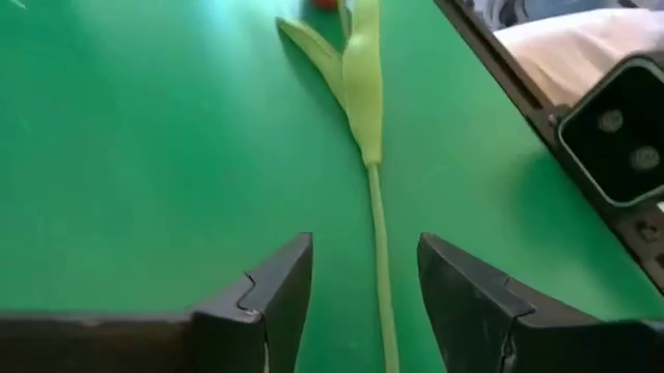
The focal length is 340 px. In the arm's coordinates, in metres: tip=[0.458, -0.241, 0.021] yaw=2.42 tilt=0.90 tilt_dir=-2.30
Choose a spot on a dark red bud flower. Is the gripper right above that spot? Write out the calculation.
Dark red bud flower: pixel (369, 135)
Where the gripper would land: (361, 271)
Gap right in the image ≈ 0.005 m
Gap up in the image ≈ 0.059 m
Image right, in the arm's axes = (cos(yaw), sin(yaw)) = (cos(2.42), sin(2.42)) = (-0.751, 0.661)
Image up, in the arm's axes = (-sin(yaw), cos(yaw)) = (-0.661, -0.751)
Move = gap right × image right + gap up × image up = 0.005 × (-0.751, 0.661) + 0.059 × (-0.661, -0.751) = (-0.043, -0.041) m
New position = tip + move = (0.458, -0.241) + (-0.043, -0.041) = (0.415, -0.282) m
Length of the move = √((-0.043)² + (-0.041)²) = 0.059 m
Lined up (within 0.02 m)? 0.059 ≥ 0.02, so no
